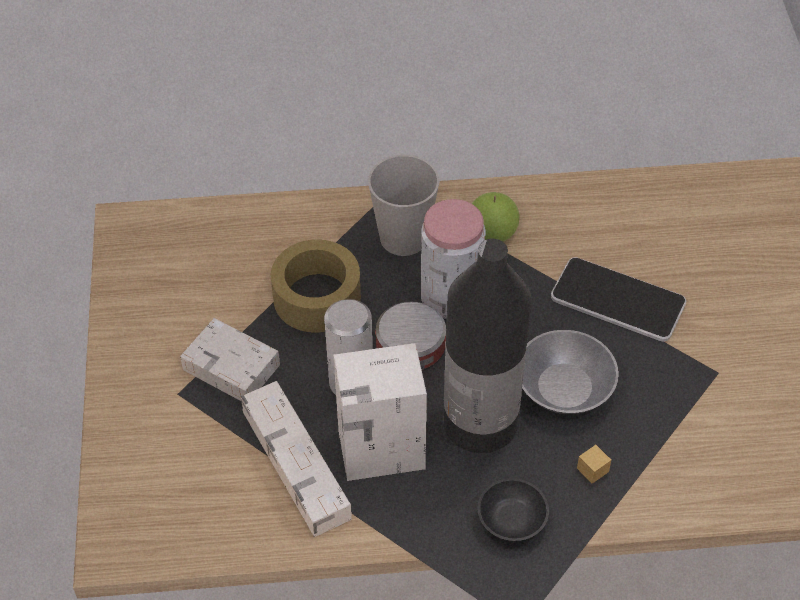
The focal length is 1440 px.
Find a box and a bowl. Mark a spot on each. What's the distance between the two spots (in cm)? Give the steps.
Box: pixel (230, 359), depth: about 171.3 cm
Bowl: pixel (513, 509), depth: about 161.5 cm
Gap in the image plane: about 36.7 cm
Depth gap = 171.3 - 161.5 = 9.8 cm
Total distance = sqrt(gap in the image plane^2 + depth gap^2) = sqrt(36.7^2 + 9.8^2) = 38.0 cm
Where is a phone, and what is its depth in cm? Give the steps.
Position in the image: (619, 299)
Edges: (559, 277), (678, 320)
Span in the image = sqrt((678 - 559)^2 + (320 - 277)^2) = 127 px
Real span: about 15.7 cm
Depth = focal length * real span / span in the image = 1440 * 15.7 / 127 = 178.0 cm
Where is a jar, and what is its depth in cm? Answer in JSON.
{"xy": [448, 248], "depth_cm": 167.9}
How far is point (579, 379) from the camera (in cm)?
172.4
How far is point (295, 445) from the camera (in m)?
1.63
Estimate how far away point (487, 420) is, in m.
1.61
